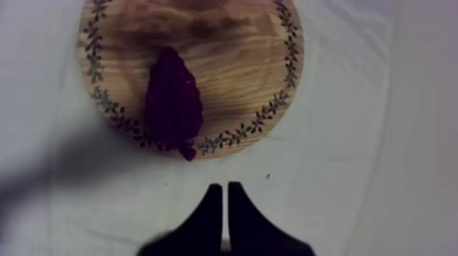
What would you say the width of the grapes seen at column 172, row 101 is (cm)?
roughly 6.4 cm
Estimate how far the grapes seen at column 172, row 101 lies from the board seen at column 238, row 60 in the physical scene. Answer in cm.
That's roughly 11.2 cm.
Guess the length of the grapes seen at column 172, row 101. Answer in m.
Around 0.101 m, longest side.
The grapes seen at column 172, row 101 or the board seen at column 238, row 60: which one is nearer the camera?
It's the grapes.
